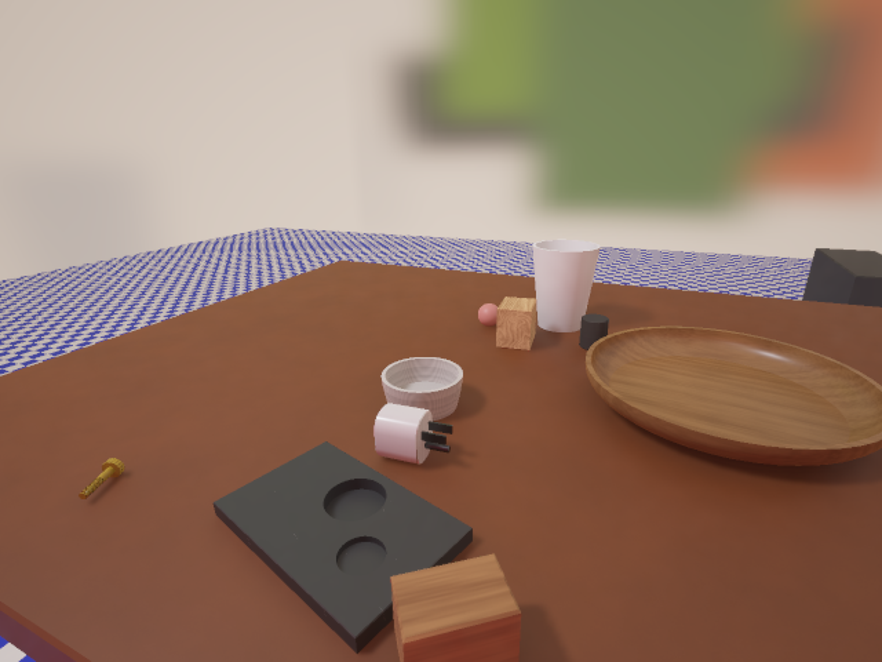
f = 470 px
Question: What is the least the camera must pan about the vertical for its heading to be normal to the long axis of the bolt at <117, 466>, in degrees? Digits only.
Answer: 88

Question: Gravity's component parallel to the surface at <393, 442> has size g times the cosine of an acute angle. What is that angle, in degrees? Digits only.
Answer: 1

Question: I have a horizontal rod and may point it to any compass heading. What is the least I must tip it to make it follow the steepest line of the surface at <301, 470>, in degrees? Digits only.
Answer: 0

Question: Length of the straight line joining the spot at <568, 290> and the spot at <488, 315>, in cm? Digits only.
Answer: 9.2

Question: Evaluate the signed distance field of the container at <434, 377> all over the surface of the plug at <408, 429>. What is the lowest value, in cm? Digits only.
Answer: 2.2

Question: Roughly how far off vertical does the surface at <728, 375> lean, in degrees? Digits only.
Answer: 90

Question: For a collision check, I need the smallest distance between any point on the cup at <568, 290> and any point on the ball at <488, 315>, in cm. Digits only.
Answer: 4.2

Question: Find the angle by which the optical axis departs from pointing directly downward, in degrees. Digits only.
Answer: 69

